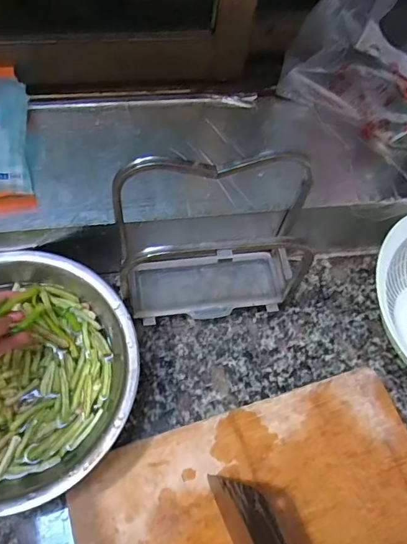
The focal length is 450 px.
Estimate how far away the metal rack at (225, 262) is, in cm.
52.4
